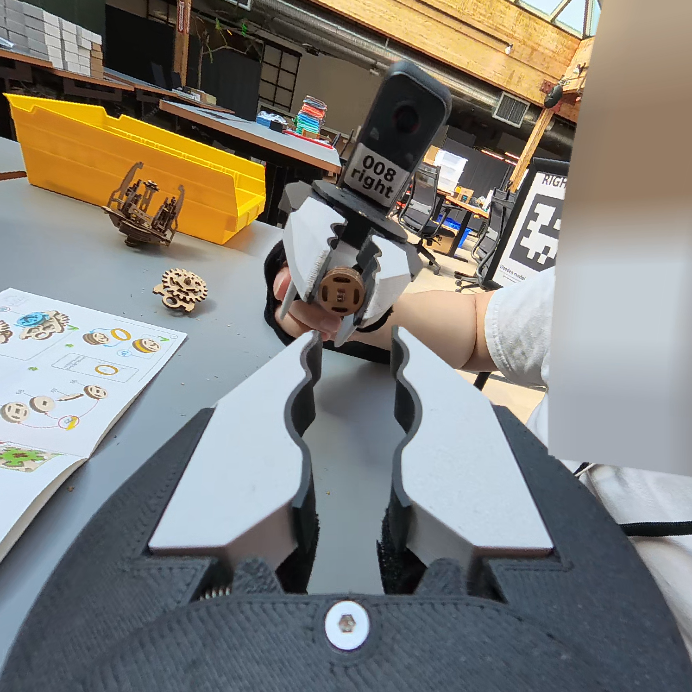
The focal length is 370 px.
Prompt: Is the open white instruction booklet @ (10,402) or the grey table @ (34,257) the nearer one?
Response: the open white instruction booklet

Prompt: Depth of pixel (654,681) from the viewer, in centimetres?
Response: approximately 4.4 cm

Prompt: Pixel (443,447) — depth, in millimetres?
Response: approximately 81 mm

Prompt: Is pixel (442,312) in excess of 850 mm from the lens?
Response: no

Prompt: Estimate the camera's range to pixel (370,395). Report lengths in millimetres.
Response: approximately 356 mm

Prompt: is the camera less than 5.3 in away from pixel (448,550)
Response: yes

